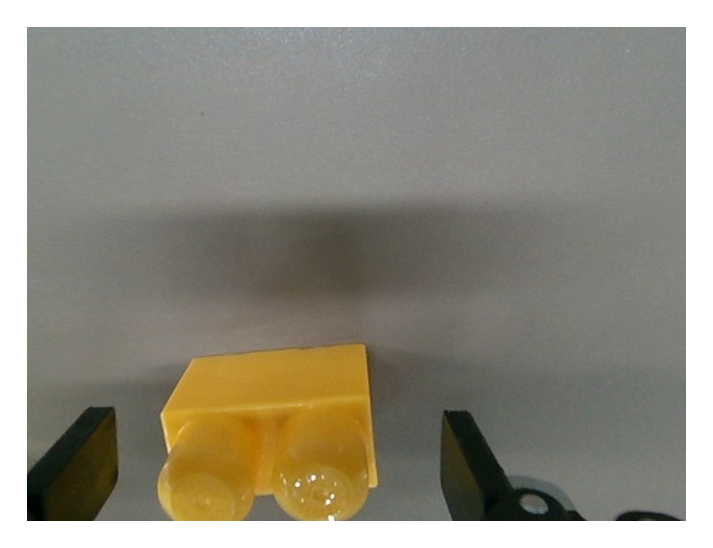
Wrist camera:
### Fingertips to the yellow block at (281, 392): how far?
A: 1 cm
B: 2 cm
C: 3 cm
A

